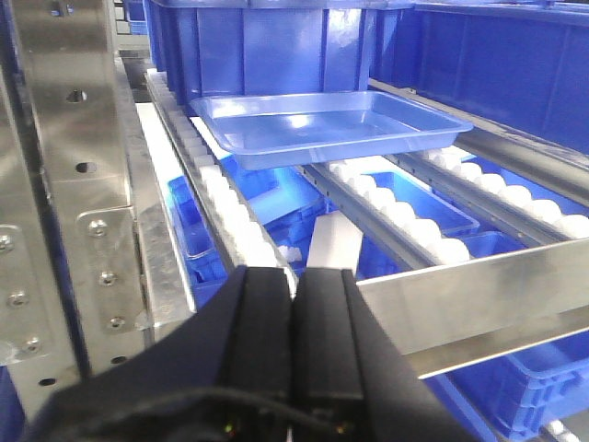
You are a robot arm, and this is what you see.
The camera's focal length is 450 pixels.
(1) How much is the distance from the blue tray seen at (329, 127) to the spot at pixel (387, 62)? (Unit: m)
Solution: 0.319
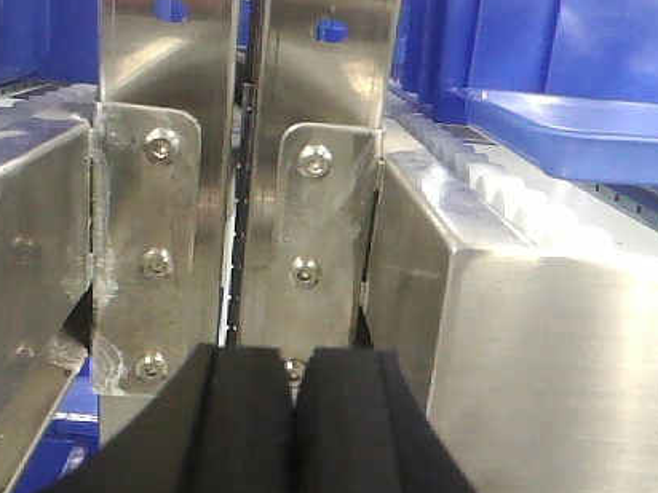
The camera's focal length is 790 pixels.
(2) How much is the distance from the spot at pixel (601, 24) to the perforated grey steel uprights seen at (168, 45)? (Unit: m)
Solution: 0.514
